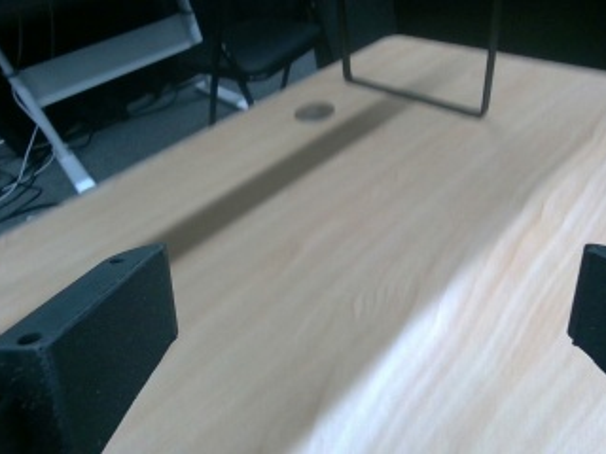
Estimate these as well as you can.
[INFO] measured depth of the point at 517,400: 0.24 metres
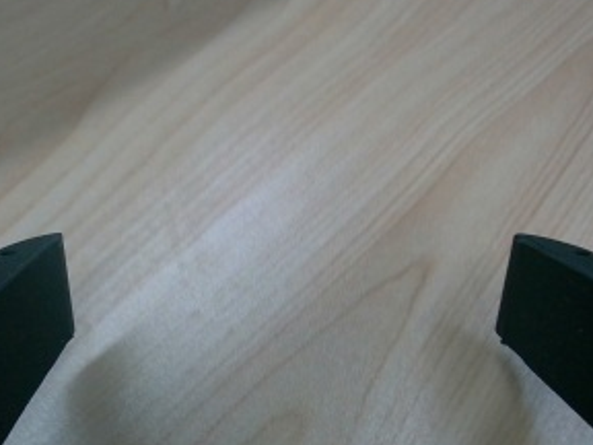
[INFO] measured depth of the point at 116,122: 0.14 metres
